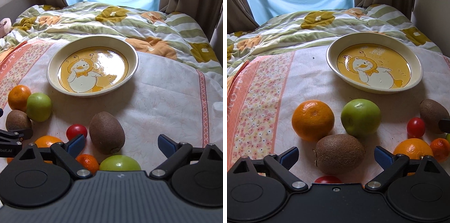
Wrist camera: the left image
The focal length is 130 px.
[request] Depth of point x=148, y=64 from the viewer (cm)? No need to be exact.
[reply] Approximately 29 centimetres.
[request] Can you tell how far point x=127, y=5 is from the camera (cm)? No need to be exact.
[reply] It's 106 centimetres away.
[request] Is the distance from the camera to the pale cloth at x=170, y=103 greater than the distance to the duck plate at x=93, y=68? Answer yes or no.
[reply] no
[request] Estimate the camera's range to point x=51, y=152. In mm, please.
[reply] I'd estimate 83 millimetres.
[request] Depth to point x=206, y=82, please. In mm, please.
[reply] 249 millimetres from the camera.
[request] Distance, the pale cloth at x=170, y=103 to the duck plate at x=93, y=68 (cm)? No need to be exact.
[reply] roughly 18 centimetres
